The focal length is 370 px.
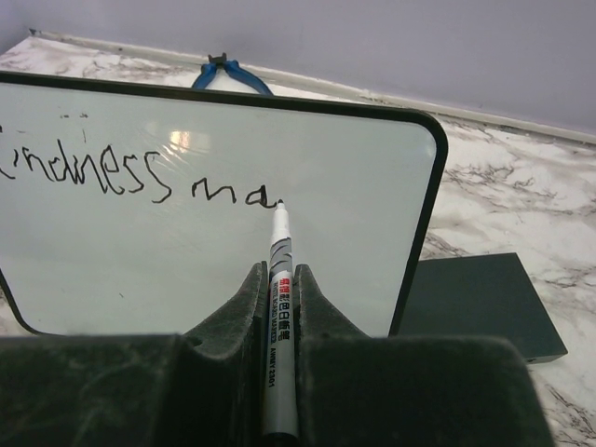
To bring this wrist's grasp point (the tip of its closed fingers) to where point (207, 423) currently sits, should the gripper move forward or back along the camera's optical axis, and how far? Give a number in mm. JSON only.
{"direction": "back", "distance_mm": 99}

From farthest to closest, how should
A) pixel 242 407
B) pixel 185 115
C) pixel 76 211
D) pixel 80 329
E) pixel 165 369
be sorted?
pixel 80 329 > pixel 76 211 > pixel 185 115 > pixel 242 407 > pixel 165 369

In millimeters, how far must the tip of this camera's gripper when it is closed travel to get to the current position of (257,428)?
73

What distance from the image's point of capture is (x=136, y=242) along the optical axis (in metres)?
0.239

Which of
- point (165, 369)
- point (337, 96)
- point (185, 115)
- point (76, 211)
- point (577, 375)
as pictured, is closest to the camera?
point (165, 369)

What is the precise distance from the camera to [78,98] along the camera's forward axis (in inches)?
7.73

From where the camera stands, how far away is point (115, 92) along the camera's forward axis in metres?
0.193

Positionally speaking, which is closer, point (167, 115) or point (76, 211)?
point (167, 115)

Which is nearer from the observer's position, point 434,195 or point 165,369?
point 165,369

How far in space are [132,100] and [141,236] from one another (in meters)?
0.087

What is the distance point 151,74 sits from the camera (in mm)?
557

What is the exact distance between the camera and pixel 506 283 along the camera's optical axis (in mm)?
332

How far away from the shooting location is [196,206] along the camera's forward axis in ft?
0.721

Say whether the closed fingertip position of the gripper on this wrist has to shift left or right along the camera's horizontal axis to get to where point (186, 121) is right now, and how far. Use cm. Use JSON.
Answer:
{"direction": "left", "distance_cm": 5.5}

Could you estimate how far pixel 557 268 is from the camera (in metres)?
0.373

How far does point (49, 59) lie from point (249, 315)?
682mm

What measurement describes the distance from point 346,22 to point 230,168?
0.394 meters

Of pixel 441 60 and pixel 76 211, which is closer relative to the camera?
pixel 76 211

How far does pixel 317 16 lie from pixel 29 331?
1.639 ft

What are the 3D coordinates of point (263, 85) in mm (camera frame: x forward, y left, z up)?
(523, 54, 203)

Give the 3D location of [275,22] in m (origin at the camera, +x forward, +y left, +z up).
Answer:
(0.524, 0.037, 0.295)

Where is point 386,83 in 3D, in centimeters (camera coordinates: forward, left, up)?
(54.5, -12.9, 21.5)

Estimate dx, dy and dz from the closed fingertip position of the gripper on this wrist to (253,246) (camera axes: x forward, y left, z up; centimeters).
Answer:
(7.9, 2.4, 0.7)

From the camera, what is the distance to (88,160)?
0.703 ft

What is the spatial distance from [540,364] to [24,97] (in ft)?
1.401

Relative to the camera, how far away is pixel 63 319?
0.287 meters

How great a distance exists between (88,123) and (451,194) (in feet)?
1.229
